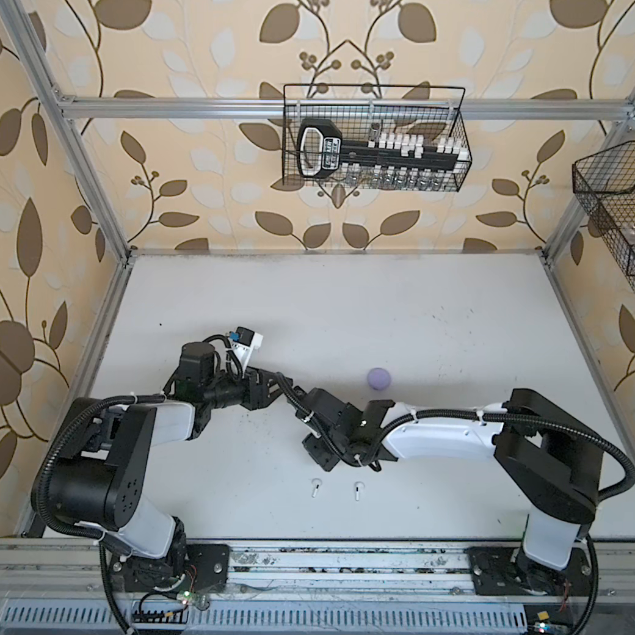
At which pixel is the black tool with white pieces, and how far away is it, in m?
(323, 149), 0.847 m
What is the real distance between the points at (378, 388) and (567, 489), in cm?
52.6
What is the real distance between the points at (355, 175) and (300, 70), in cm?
23.7
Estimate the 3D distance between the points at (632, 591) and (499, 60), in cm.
96.5
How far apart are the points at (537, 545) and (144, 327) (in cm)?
89.4
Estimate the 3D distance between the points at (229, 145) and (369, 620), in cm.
94.9
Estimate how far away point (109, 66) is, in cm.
89.2
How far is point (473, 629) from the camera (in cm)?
70.2
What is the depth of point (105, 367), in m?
1.020
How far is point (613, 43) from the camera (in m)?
0.845
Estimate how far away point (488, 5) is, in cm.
79.9
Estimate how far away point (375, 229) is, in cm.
120.7
